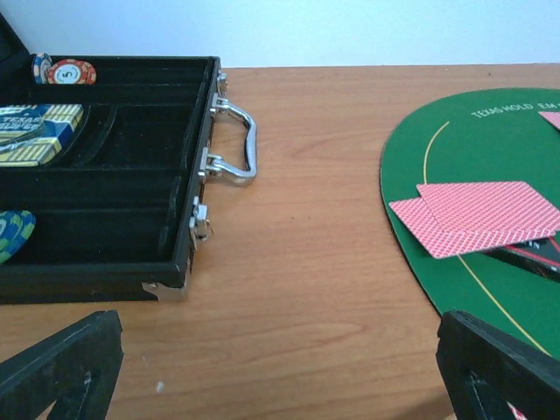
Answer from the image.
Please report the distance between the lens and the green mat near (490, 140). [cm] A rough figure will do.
Looks like 33 cm.
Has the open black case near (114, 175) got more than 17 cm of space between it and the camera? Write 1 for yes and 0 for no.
1
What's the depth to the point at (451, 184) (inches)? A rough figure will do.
11 in, roughly.
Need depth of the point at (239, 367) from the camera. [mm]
168 mm.
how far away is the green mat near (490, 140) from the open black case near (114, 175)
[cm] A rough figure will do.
34 cm or so.
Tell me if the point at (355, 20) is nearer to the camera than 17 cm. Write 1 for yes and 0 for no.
0
